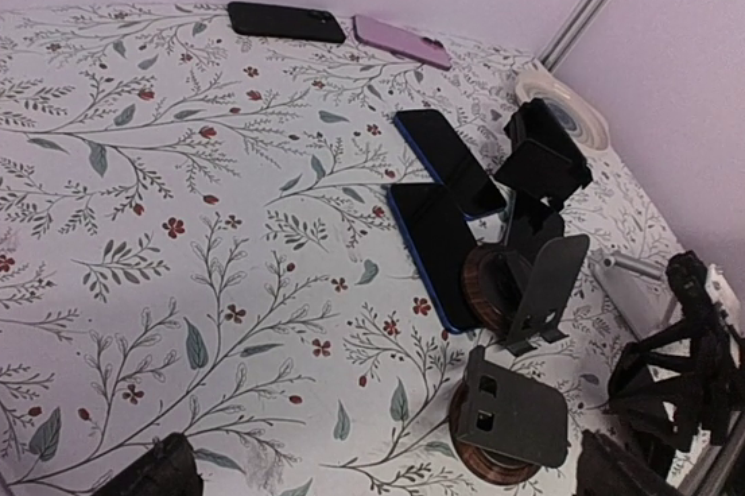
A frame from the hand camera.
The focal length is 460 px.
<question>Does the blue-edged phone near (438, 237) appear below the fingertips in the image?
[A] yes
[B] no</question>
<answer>[B] no</answer>
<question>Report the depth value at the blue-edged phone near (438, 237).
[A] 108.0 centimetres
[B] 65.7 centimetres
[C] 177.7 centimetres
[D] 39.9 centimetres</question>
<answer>[D] 39.9 centimetres</answer>
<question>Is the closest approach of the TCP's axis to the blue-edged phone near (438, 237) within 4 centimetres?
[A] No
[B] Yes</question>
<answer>[A] No</answer>
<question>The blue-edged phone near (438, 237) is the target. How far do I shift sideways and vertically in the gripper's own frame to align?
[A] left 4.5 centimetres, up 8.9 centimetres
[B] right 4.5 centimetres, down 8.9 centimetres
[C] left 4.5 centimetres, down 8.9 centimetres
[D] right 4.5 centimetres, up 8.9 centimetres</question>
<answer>[B] right 4.5 centimetres, down 8.9 centimetres</answer>
